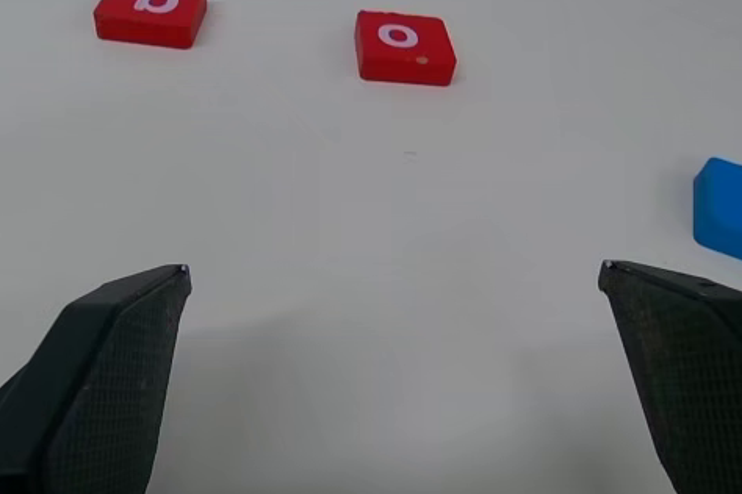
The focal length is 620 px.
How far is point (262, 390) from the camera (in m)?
0.123
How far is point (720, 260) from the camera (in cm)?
17.3
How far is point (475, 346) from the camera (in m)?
0.139
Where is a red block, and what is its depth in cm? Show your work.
Position in the image: (155, 11)
Edges: (98, 4), (202, 17)
Size in pixels = √((202 - 98)² + (17 - 4)²) = 105 px
True size ≈ 3.4 cm
Distance from the camera = focal length × true size / size in pixels = 620 × 3.4 / 105 = 20.1 cm
